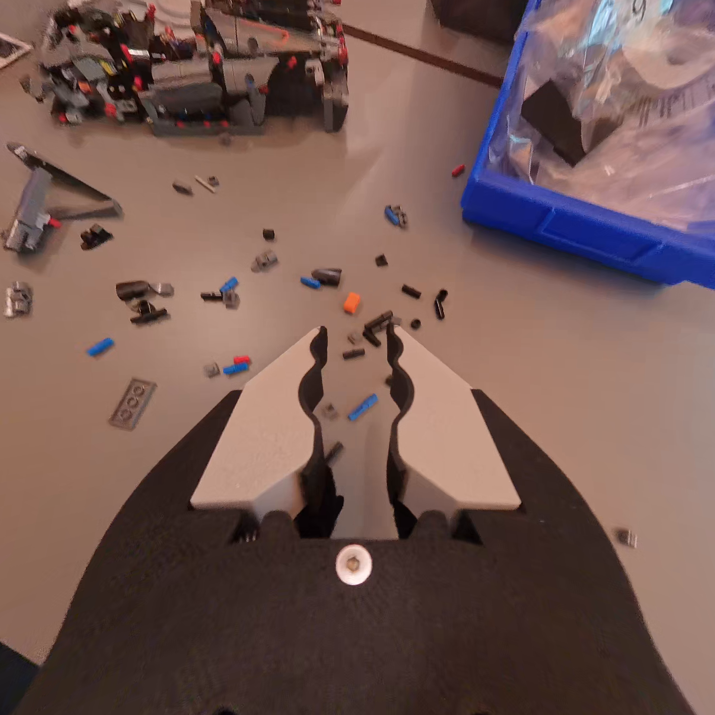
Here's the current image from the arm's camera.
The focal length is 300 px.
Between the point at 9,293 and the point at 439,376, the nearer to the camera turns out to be the point at 439,376.
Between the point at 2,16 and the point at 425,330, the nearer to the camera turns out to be the point at 425,330.
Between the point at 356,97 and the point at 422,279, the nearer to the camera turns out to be the point at 422,279.
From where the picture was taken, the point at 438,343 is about 22.8 cm away.
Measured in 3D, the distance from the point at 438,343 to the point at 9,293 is 31.1 cm.
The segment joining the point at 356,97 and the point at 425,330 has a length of 27.2 cm.
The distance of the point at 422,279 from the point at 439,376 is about 16.6 cm.
